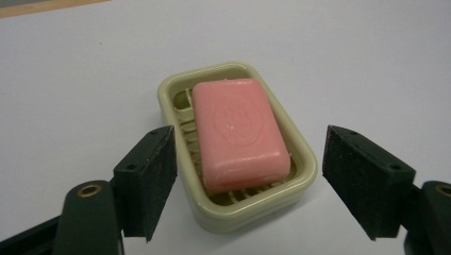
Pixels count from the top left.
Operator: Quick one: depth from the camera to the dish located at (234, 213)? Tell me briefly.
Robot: 5.1 inches, roughly.
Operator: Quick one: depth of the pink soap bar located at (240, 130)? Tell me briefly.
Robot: 5.6 inches, roughly.
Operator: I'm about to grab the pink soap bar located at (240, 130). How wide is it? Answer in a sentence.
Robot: It's about 2.0 inches across.
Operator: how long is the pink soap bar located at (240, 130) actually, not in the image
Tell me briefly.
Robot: About 3.0 inches.
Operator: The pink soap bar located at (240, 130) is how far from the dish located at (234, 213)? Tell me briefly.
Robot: Close to 1.9 inches.
